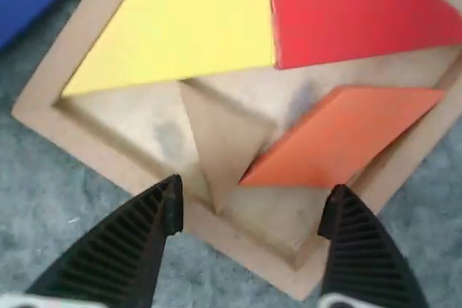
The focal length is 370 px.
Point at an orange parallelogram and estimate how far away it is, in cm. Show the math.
Pixel: (334, 138)
Endpoints: (313, 106), (366, 166)
Span in the image = √((366 − 313)² + (166 − 106)²) = 80 px
True span ≈ 3.0 cm
Depth = focal length × true span ÷ span in the image = 370 × 3.0 ÷ 80 = 13.9 cm
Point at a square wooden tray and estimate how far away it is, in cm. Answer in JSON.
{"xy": [106, 149], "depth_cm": 12.5}
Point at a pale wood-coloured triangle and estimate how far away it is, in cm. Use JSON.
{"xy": [219, 138], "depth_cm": 12.9}
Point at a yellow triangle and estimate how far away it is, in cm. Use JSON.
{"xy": [187, 25], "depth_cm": 11.7}
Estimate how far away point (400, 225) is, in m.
0.143
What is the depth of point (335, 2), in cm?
11.7
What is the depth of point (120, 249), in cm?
9.3
